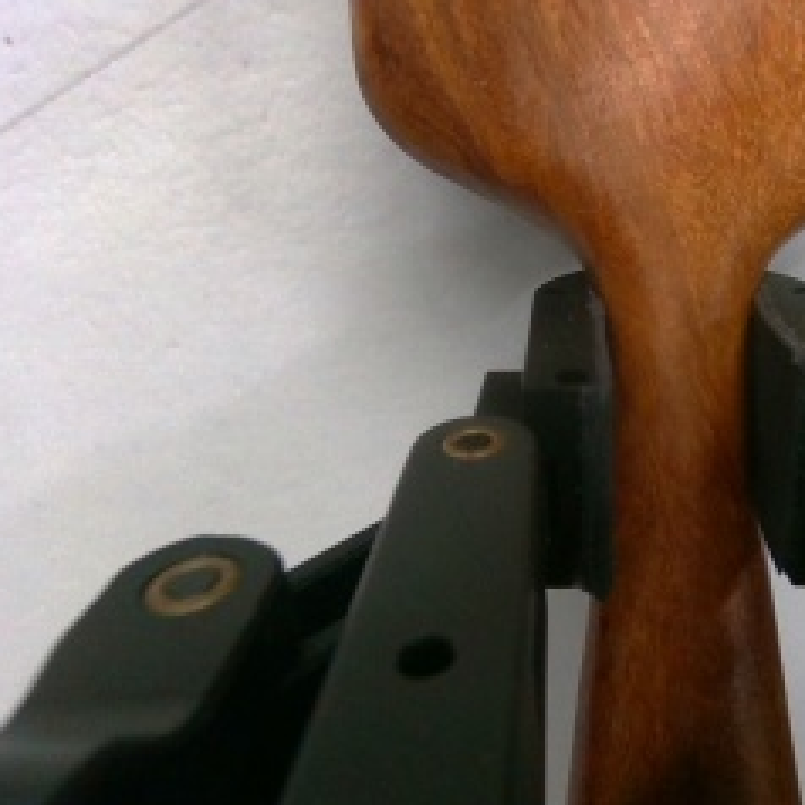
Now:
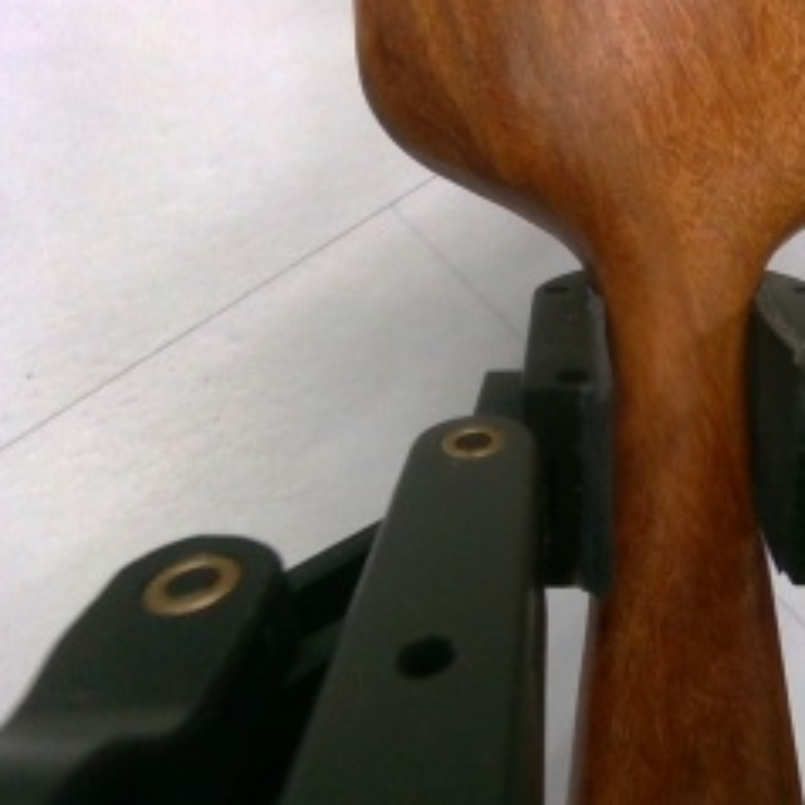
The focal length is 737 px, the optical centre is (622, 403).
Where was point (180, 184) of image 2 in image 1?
out of view
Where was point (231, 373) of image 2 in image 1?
[270, 54]
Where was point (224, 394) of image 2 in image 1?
[264, 82]
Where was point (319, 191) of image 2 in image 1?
out of view
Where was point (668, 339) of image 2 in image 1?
moved
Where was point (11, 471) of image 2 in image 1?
out of view
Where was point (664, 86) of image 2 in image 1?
moved
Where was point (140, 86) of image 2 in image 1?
out of view
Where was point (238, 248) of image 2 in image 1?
out of view
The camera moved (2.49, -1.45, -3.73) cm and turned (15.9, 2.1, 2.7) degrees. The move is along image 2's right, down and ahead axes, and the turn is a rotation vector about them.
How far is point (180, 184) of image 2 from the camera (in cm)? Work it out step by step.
Same point in image 1: out of view, so can't triangulate
Depth: about 19.6 cm
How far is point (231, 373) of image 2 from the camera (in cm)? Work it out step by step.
Same point in image 1: (270, 54)
Lens distortion: small
Corrected for the turn = (270, 54) rotated by (-15.9, -2.1, -2.7) degrees = (256, 292)
Disparity in y = 292 - 373 = -81 px
Pixels from centre = 292 - 403 = -111 px
Depth = (focal length * move down - pixels from centre * move ahead) / disparity = (737 * (-1.45) - (-111) * (-3.73)) / (-81) = (-1068.65 - 414.03) / (-81) = -1482.68 / (-81) = 18.3 cm
